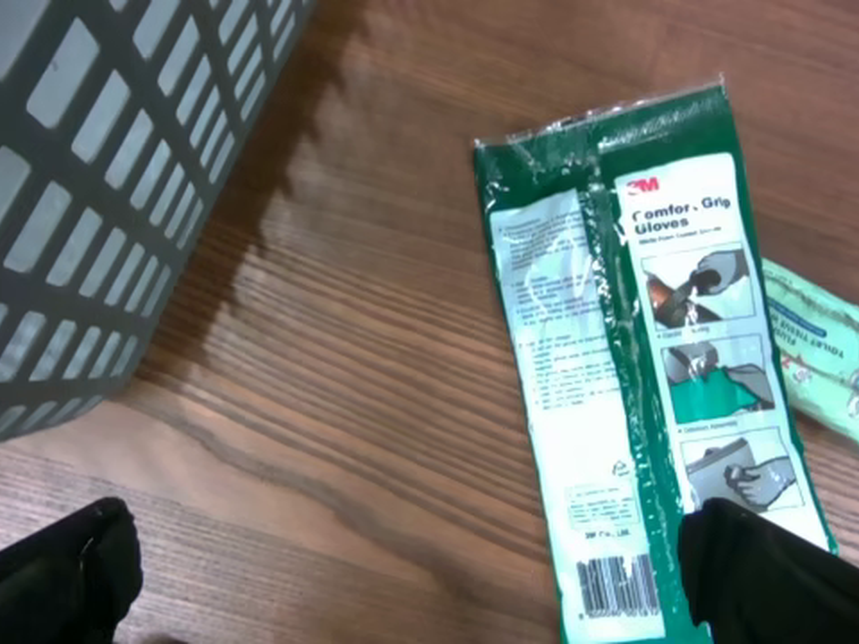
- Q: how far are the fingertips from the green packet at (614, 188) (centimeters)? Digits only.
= 26.6
